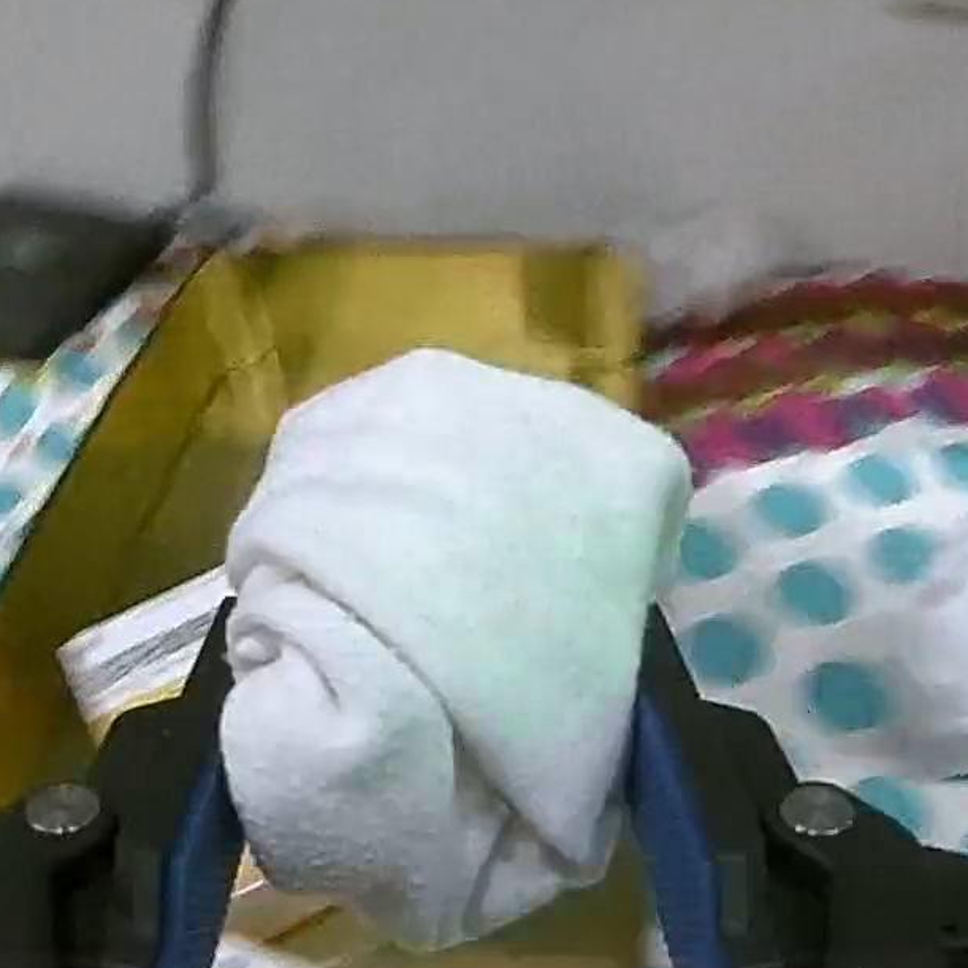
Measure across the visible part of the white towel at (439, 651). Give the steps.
Real span ≈ 4.2 cm
Endpoints: (234, 606), (632, 693)
Span in pixels = √((632 - 234)² + (693 - 606)²) = 407 px
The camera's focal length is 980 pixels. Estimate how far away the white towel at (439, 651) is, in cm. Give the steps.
Depth = focal length · real span / span in pixels = 980 · 4.2 / 407 = 10.1 cm
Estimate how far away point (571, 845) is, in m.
0.091
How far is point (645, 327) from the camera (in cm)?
37.7
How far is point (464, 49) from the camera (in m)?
0.390
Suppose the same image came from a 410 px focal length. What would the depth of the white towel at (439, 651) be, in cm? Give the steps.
Depth = focal length · real span / span in pixels = 410 · 4.2 / 407 = 4.2 cm
